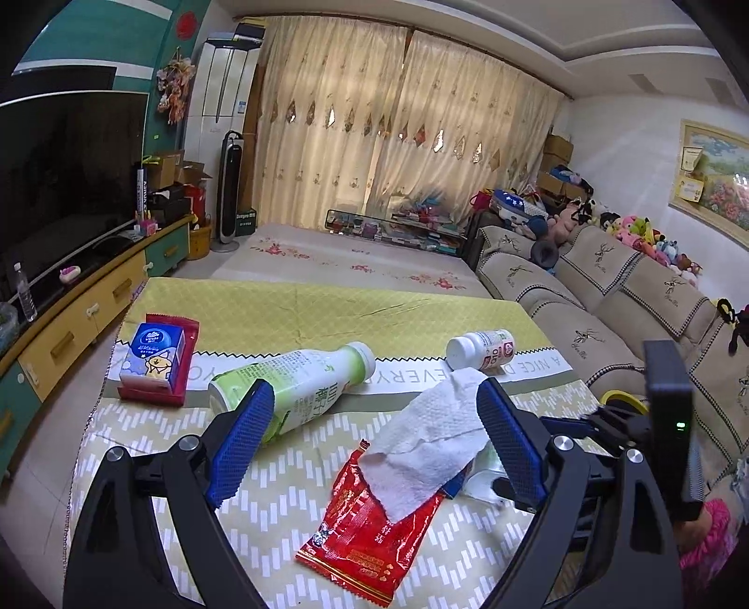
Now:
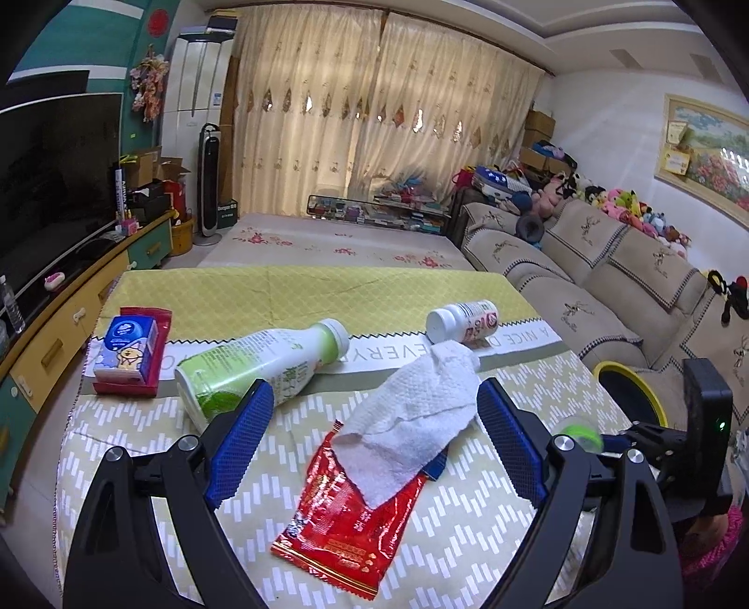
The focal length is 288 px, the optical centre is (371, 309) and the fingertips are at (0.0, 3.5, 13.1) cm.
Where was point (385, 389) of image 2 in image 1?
[409, 412]
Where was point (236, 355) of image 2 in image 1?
[271, 374]
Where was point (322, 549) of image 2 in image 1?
[345, 558]
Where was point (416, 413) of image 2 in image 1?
[437, 435]
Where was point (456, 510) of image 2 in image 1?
[468, 527]
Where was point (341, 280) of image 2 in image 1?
[367, 302]
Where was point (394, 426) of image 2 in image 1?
[416, 447]
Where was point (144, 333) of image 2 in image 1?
[173, 343]
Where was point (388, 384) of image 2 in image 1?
[411, 408]
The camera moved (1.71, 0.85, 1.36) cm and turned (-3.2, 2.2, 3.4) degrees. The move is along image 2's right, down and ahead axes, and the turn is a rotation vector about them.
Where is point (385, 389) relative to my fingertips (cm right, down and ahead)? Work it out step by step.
Same point in image 1: (409, 412)
Lens distortion: too large to triangulate
Estimated depth ≈ 23.0 cm
Right of the camera ≈ 1.2 cm
Down from the camera ≈ 6.6 cm
Offset = (right, down, depth) - fingertips = (1.2, 6.6, 23.0) - (0.0, 3.5, 13.1) = (1.2, 3.1, 9.9) cm
Between the fingers? no
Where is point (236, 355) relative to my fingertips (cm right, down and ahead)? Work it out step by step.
Same point in image 1: (271, 374)
Lens distortion: too large to triangulate
Estimated depth ≈ 18.7 cm
Right of the camera ≈ -9.6 cm
Down from the camera ≈ 3.3 cm
Offset = (right, down, depth) - fingertips = (-9.6, 3.3, 18.7) - (0.0, 3.5, 13.1) = (-9.6, -0.2, 5.6) cm
Between the fingers? no
